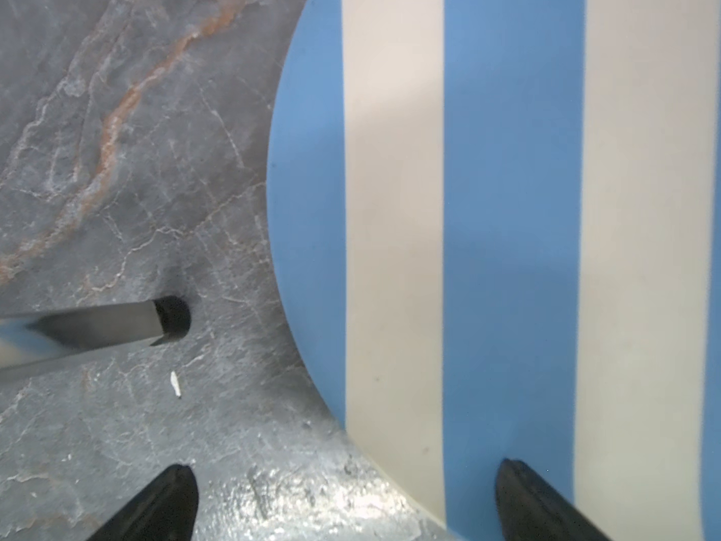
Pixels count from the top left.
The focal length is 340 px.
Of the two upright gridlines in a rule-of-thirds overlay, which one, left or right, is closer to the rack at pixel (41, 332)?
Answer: Left.
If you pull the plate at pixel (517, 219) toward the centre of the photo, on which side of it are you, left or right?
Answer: Left.
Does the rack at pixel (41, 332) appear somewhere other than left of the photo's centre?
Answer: No.
